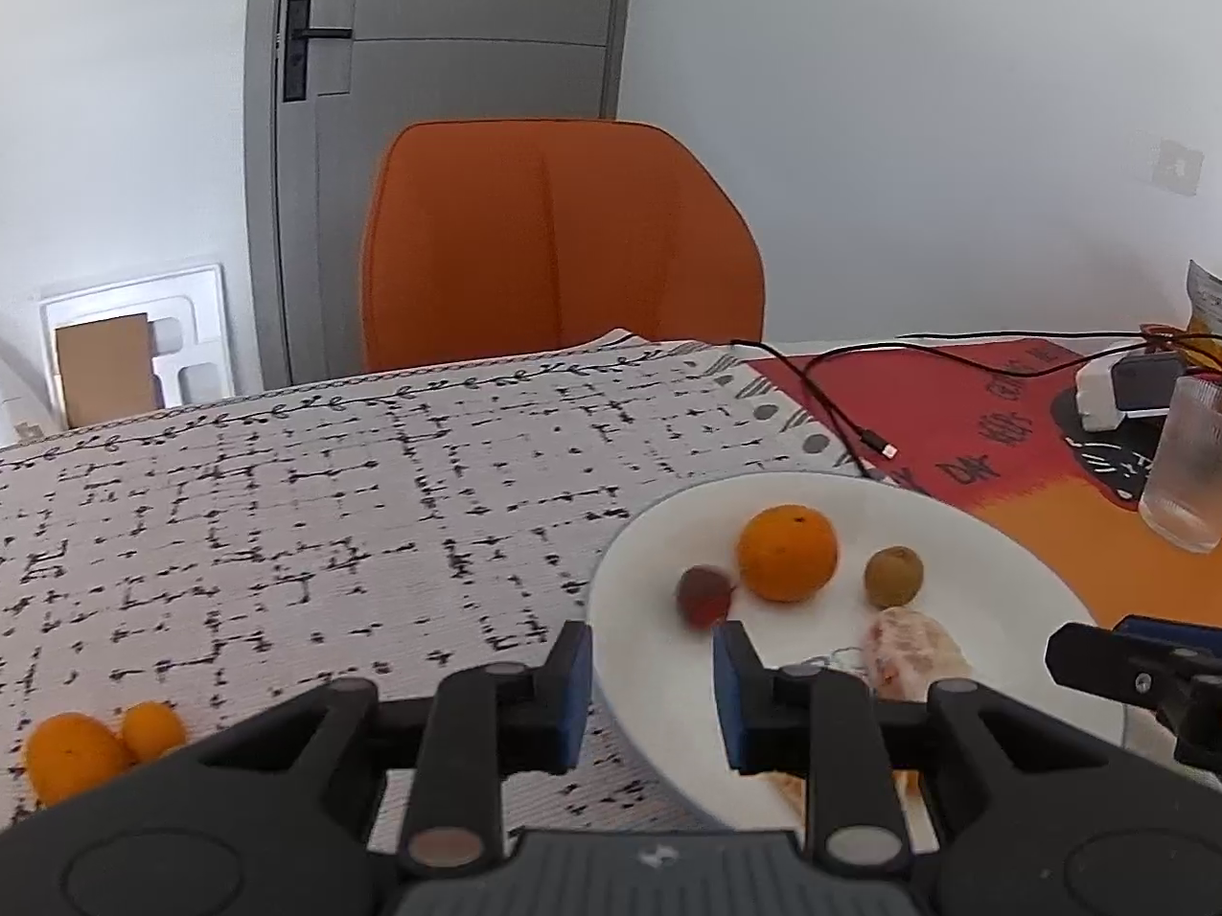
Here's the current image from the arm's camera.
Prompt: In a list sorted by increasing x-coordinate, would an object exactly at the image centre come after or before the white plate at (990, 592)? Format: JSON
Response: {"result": "before"}

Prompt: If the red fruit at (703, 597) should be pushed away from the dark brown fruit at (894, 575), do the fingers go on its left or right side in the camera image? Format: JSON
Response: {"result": "right"}

